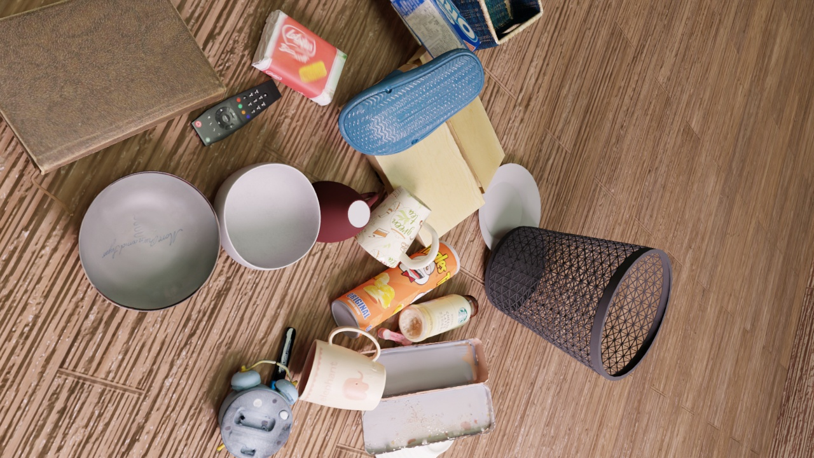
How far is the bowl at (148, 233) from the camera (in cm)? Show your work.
Endpoints: (78, 241), (219, 241)
Actual size ≈ 15.7 cm
Size in pixels = 219 - 78 = 141 px
Focal length ≈ 580 px
Depth = focal length · actual size / size in pixels = 580 · 15.7 / 141 = 64.6 cm
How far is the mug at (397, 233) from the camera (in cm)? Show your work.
Endpoints: (373, 210), (434, 259)
Actual size ≈ 11.0 cm
Size in pixels = √((434 - 373)² + (259 - 210)²) = 78 px
Depth = focal length · actual size / size in pixels = 580 · 11.0 / 78 = 81.8 cm
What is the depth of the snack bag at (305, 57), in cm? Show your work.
Endpoints: (261, 35), (338, 81)
Actual size ≈ 11.8 cm
Size in pixels = √((338 - 261)² + (81 - 35)²) = 90 px
Depth = focal length · actual size / size in pixels = 580 · 11.8 / 90 = 76.0 cm
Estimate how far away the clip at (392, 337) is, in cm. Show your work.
Endpoints: (377, 331), (412, 342)
Actual size ≈ 5.8 cm
Size in pixels = √((412 - 377)² + (342 - 331)²) = 37 px
Depth = focal length · actual size / size in pixels = 580 · 5.8 / 37 = 90.9 cm
